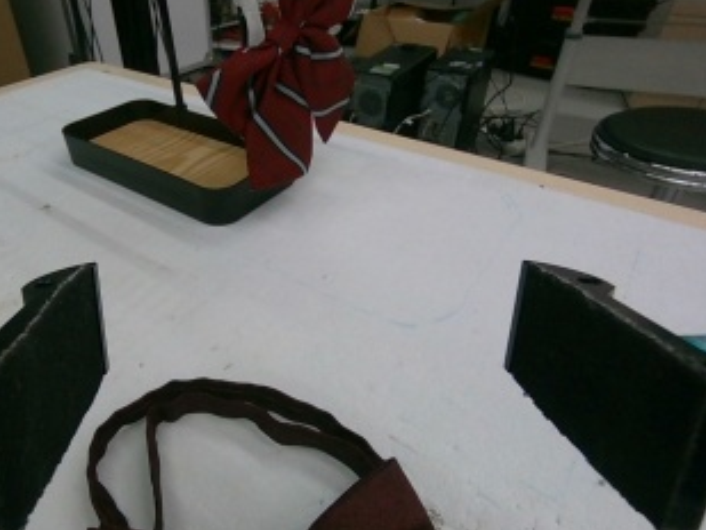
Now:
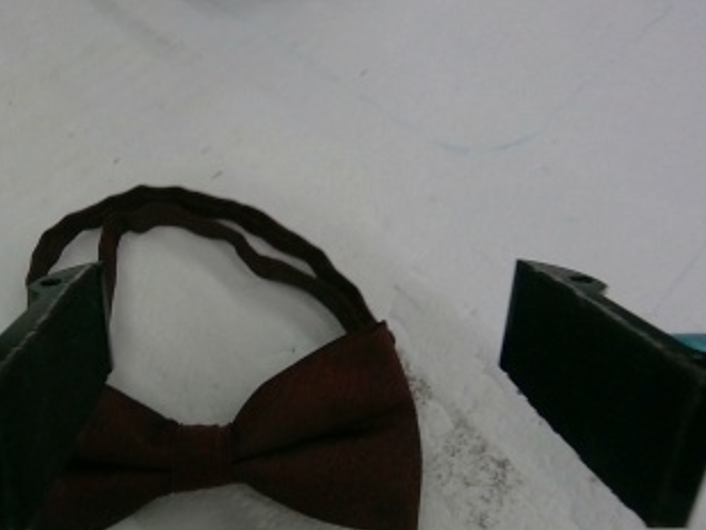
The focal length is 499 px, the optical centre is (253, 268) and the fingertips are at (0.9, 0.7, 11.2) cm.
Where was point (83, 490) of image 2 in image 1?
out of view
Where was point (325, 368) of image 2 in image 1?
[359, 501]
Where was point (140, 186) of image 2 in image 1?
[172, 381]
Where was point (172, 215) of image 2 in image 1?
[201, 402]
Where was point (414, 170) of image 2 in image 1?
[380, 343]
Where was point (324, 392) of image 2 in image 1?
[363, 523]
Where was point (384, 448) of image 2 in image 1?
out of view
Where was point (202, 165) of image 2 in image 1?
[214, 360]
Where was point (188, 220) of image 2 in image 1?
[215, 404]
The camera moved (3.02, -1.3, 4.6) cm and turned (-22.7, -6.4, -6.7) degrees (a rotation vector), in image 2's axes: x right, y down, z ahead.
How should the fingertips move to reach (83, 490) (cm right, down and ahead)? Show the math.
Same point in image 1: out of view, so can't triangulate
Depth ≈ 12.8 cm
Right of the camera = (x − centre x) × depth ÷ focal length = (83 − 253) × 12.8 ÷ 499 = -4.4 cm
Down from the camera = (y − centre y) × depth ÷ focal length = (490 − 268) × 12.8 ÷ 499 = 5.7 cm
From the fingertips = (right, down, depth) − fingertips = (-4.4, 5.7, 12.8) − (0.9, 0.7, 11.2) = (-5.3, 5.0, 1.6) cm
Is that point where the fingertips would close? no
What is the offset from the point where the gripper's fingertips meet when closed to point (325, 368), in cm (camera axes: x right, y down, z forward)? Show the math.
Same point in image 1: (359, 501)
Lens distortion: small
Corrected for the turn = (359, 501) rotated by (22.7, 6.4, 6.7) degrees = (391, 304)
Disparity in x = 391 − 325 = 66 px
Pixels from centre = 391 − 253 = 138 px
Depth = (focal length × move right − pixels from centre × move ahead) ÷ disparity = (499 × 3.02 − 138 × 4.6) ÷ 66 = (1506.98 − 634.8) ÷ 66 = 872.18 ÷ 66 = 13.2 cm
Right of the camera = (x − centre x) × depth ÷ focal length = (325 − 253) × 13.2 ÷ 499 = 1.9 cm
Down from the camera = (y − centre y) × depth ÷ focal length = (368 − 268) × 13.2 ÷ 499 = 2.6 cm
From the fingertips = (right, down, depth) − fingertips = (1.9, 2.6, 13.2) − (0.9, 0.7, 11.2) = (1.0, 1.9, 2.0) cm
Is that point where the fingertips would close? no
